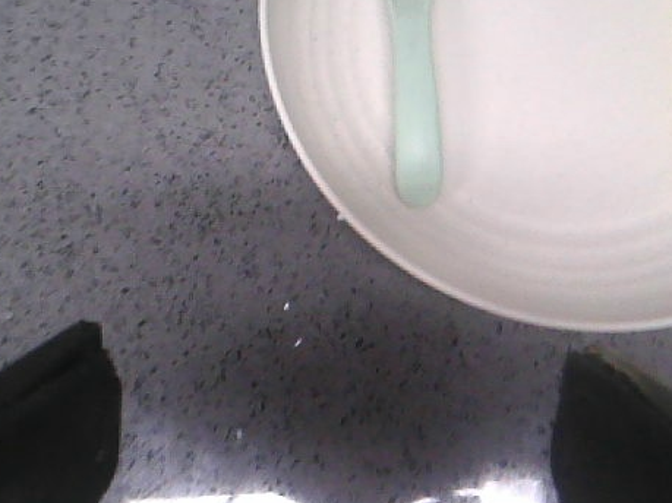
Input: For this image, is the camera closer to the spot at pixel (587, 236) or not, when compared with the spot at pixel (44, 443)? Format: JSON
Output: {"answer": false}
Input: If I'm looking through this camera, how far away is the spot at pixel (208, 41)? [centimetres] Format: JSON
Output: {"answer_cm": 28}
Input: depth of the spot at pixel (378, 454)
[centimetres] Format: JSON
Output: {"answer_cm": 25}
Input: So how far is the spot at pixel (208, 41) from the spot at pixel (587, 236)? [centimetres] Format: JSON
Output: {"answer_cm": 16}
